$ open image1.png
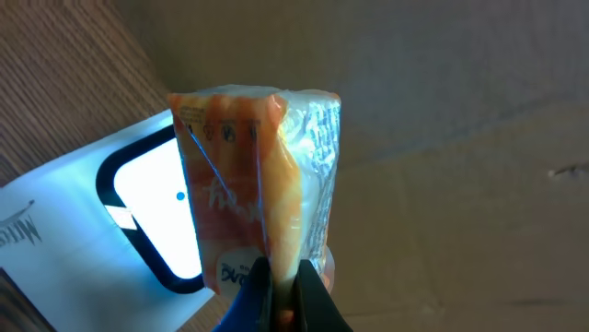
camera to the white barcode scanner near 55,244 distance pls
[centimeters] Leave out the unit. 11.4
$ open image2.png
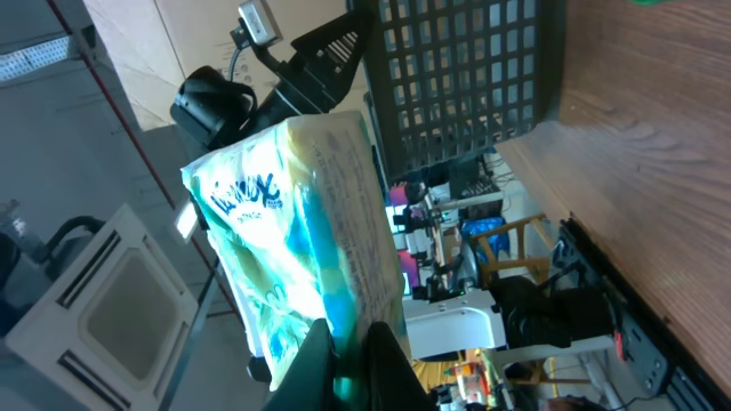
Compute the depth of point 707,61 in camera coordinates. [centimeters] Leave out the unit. 29.2
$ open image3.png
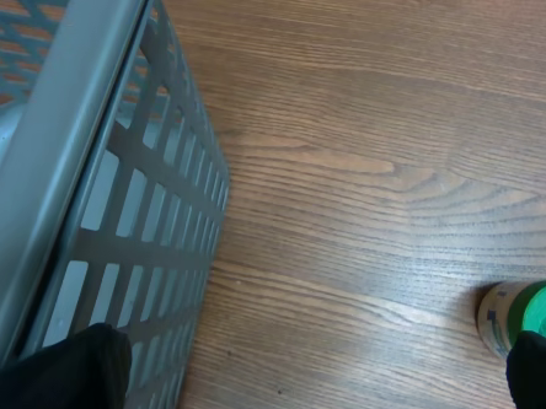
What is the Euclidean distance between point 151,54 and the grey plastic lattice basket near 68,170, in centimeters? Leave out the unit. 7.7
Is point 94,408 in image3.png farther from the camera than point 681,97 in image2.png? no
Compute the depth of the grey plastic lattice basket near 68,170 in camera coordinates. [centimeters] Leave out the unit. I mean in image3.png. 8.8
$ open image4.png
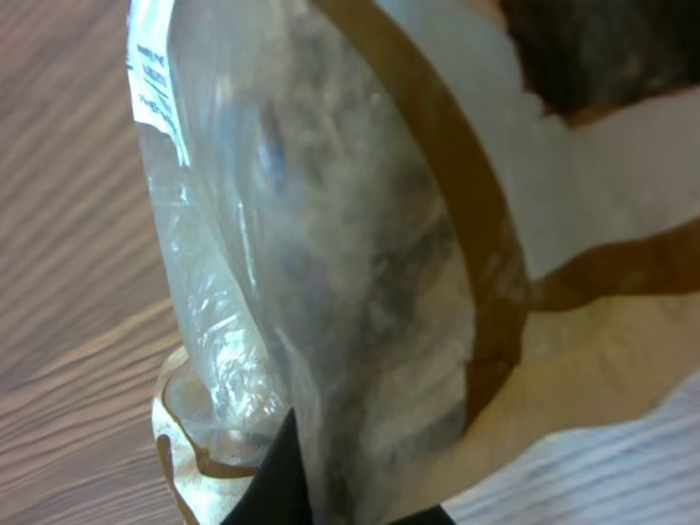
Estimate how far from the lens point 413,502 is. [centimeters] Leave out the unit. 6.1
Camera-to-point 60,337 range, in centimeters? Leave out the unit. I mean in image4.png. 25.2
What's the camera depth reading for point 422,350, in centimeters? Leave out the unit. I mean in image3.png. 32.4
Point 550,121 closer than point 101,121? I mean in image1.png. yes
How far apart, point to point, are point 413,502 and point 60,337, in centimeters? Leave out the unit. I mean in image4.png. 25.1
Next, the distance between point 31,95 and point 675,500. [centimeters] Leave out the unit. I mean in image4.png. 35.3
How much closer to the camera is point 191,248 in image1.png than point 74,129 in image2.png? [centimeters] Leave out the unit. 283.0
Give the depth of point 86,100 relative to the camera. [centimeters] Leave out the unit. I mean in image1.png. 18.8
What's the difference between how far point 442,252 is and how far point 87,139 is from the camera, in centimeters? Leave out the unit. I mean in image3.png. 24.5
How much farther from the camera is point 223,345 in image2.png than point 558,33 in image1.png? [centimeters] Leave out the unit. 380.1
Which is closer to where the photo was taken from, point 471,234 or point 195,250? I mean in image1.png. point 195,250
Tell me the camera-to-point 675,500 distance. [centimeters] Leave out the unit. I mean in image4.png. 22.5
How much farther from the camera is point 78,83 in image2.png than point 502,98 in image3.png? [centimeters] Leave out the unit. 268.2
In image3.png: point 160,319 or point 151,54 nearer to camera point 151,54
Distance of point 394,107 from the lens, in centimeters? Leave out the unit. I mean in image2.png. 52.9
